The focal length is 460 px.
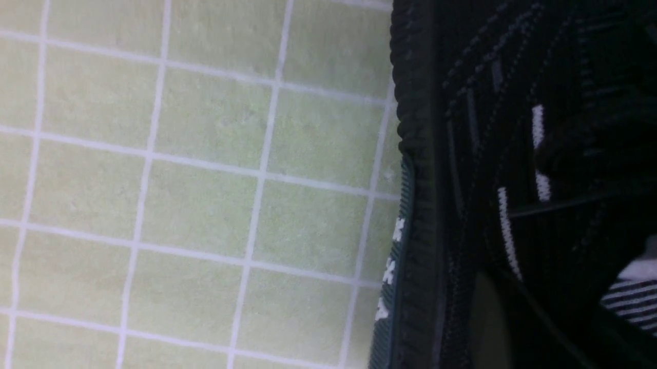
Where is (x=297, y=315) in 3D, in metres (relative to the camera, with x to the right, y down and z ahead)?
(-0.015, 0.057, 0.211)

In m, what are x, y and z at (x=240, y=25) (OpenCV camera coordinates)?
(-0.041, -0.074, 0.208)

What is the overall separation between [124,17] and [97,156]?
2.49 inches

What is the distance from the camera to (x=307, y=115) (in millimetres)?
209

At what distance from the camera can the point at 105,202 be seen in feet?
0.685

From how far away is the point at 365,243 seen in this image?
8.30 inches

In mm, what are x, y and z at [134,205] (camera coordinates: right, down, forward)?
(-89, 7, 209)

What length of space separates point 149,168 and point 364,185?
9.7 cm

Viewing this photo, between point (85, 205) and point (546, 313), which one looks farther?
point (85, 205)

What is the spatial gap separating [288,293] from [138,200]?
0.262 ft

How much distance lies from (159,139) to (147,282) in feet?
0.212

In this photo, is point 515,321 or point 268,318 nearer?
point 515,321

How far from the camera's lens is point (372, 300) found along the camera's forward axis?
0.212 metres

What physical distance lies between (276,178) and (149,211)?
0.059 metres

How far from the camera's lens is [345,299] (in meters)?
0.211

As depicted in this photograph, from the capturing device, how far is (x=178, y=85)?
0.208m

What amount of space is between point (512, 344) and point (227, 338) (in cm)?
15.4

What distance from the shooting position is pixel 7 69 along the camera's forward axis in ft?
0.679

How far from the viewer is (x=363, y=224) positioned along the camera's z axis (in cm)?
21.1

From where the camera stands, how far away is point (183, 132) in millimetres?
209

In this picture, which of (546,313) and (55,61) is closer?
(546,313)
